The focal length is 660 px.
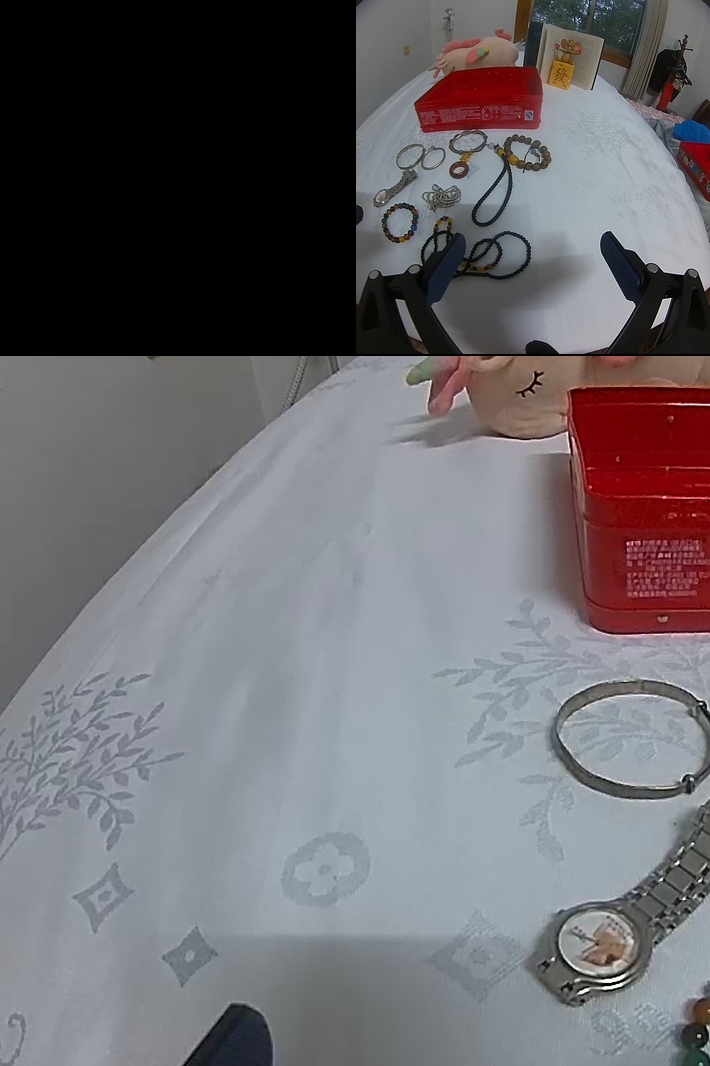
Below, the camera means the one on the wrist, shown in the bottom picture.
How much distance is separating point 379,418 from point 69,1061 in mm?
683

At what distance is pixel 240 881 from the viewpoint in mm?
238

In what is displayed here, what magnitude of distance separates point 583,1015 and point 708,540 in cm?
20.0

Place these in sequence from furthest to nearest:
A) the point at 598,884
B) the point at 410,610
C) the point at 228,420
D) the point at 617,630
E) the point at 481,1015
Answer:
the point at 228,420
the point at 410,610
the point at 617,630
the point at 598,884
the point at 481,1015

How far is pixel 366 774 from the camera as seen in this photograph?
0.258 m

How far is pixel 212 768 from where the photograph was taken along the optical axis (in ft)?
0.966

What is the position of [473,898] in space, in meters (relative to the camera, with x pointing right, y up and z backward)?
(0.037, -0.059, -0.200)

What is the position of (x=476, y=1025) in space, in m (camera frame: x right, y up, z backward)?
(0.031, -0.088, -0.167)

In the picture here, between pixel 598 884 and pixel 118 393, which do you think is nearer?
pixel 598 884

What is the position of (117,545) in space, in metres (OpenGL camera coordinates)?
(-0.550, 0.381, -1.387)

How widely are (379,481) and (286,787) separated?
13.07 inches

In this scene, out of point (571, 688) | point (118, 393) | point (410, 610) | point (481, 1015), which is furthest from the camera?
point (118, 393)

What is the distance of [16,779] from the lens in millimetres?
353

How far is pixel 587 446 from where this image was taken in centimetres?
43.7

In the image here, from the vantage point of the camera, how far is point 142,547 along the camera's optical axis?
1.908 ft

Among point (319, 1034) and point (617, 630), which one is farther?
point (617, 630)

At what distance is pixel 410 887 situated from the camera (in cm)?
21.1

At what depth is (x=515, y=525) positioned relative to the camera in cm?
39.4

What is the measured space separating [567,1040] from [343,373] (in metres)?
1.145

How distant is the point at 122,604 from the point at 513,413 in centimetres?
34.9

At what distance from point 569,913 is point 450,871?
44mm

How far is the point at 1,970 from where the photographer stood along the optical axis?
245 millimetres

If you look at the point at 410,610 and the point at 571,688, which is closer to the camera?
the point at 571,688
